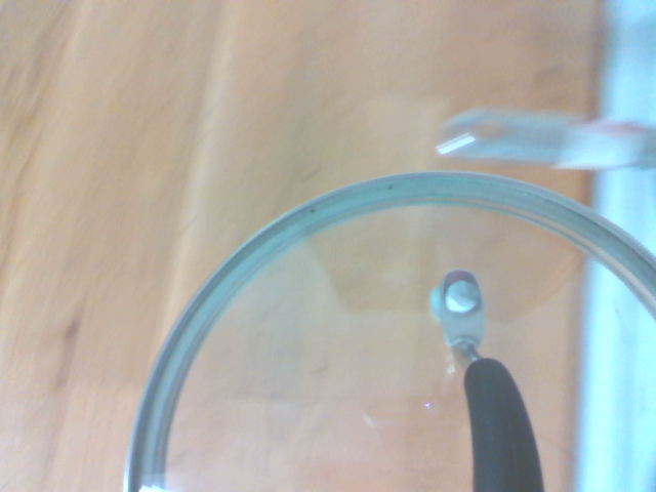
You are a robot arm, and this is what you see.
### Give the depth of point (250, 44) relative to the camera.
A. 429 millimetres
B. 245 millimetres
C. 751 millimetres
A.

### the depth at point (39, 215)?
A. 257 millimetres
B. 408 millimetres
B.

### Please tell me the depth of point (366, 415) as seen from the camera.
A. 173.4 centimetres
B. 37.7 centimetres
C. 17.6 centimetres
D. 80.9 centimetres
B.

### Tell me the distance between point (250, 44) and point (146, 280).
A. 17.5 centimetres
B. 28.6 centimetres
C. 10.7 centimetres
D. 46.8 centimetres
A.

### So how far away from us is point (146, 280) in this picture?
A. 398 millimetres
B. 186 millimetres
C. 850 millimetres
A.

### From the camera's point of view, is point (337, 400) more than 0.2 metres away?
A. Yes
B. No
A.

